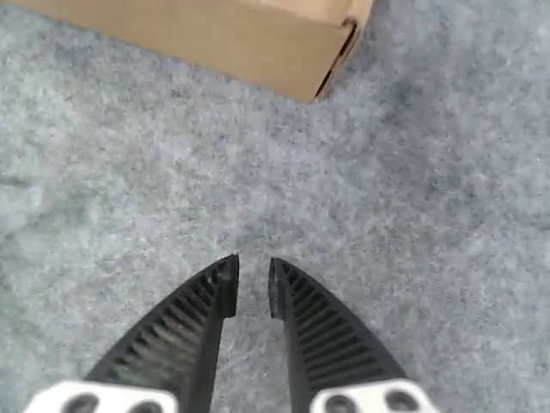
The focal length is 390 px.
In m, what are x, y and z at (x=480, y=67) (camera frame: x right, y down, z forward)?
(0.089, -0.063, 0.176)

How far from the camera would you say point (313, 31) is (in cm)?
11.8

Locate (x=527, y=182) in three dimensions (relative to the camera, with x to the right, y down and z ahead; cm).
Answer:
(10.5, -1.1, 16.8)

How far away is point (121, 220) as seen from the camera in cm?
15.6

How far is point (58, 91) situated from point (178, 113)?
0.158ft

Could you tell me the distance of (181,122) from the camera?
16.1 cm

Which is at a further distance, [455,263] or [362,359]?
[455,263]

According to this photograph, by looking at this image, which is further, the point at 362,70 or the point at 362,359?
the point at 362,70

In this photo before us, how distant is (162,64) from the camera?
0.163 m

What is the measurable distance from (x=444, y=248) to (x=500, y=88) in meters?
0.078

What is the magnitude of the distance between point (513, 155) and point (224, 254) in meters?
0.133

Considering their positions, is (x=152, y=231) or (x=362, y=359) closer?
(x=362, y=359)

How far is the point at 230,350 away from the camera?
15.6 centimetres

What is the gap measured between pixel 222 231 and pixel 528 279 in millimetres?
131

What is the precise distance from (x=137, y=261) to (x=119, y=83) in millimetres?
73

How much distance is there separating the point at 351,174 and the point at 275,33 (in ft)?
0.215

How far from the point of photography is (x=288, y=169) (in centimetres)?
16.3

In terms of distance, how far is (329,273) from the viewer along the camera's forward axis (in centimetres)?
15.9

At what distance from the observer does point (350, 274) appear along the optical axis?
15.9 centimetres

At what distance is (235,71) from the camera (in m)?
0.158

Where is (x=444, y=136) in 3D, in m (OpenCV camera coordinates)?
(0.070, -0.031, 0.170)
